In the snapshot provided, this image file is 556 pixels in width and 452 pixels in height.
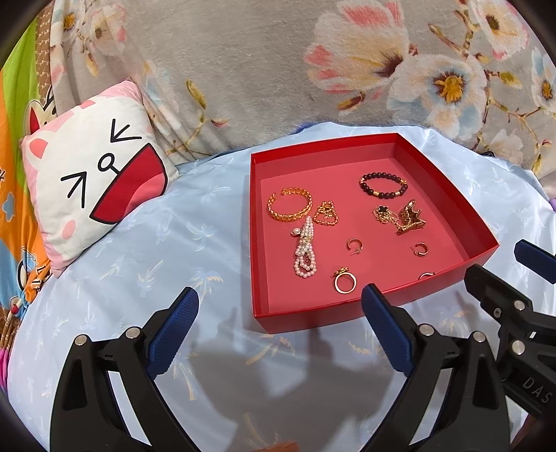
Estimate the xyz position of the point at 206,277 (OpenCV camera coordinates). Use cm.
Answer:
(-8.0, 5.8, 22.5)

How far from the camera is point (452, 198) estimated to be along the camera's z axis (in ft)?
0.630

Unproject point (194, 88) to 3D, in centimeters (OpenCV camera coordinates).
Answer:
(-16.5, -26.8, 33.2)

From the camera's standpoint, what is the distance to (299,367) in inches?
5.60

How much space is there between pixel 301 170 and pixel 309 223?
130mm

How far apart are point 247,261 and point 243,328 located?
79mm

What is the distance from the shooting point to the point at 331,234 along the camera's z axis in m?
0.237

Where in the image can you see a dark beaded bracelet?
(382, 184)

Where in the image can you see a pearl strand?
[305, 252]

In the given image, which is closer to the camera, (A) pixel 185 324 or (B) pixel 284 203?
(A) pixel 185 324

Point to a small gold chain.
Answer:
(325,214)

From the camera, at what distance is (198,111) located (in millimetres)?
375

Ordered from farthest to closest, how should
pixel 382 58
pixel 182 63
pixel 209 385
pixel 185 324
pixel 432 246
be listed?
1. pixel 182 63
2. pixel 382 58
3. pixel 432 246
4. pixel 209 385
5. pixel 185 324

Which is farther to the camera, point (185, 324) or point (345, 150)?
point (345, 150)

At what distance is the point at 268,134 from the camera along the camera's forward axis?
0.404 m

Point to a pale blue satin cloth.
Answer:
[167, 250]

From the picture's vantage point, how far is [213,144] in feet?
1.424

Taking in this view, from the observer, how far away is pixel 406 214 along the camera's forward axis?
21.9 cm

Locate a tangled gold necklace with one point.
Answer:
[399,217]

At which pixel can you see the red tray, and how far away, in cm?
(348, 314), 15.2 cm

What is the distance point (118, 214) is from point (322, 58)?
0.455m

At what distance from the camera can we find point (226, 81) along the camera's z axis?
0.319 metres

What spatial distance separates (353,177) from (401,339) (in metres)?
0.271
